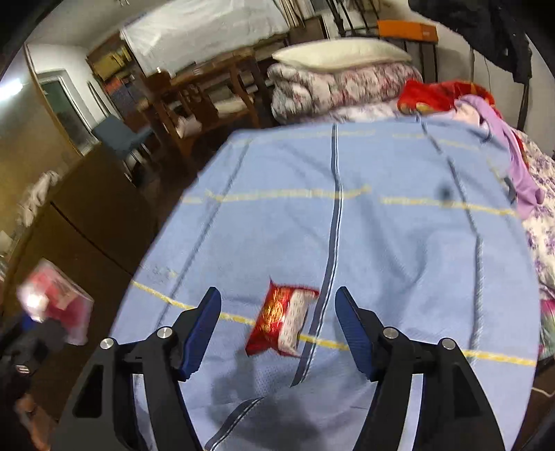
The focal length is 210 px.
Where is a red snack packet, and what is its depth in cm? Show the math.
Location: (283, 321)
Opposite edges: (258, 314), (302, 329)
Apparent span = √((302 - 258)² + (329 - 314)²) = 46 px
Actual span ≈ 3.6 cm
Depth = focal length × actual span / apparent span = 210 × 3.6 / 46 = 16.4 cm
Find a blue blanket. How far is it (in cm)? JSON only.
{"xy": [382, 243], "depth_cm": 17.8}
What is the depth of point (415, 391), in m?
0.098
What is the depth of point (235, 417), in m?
0.109
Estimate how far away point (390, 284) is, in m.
0.153
